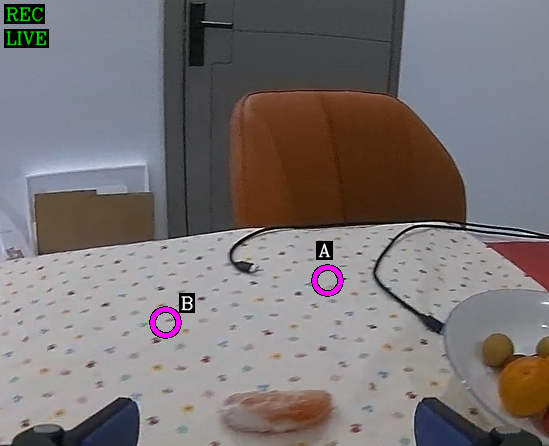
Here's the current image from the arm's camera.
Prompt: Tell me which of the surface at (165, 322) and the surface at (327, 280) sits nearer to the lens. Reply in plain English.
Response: Should be the surface at (165, 322).

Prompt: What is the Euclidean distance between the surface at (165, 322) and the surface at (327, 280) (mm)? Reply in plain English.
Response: Around 165 mm.

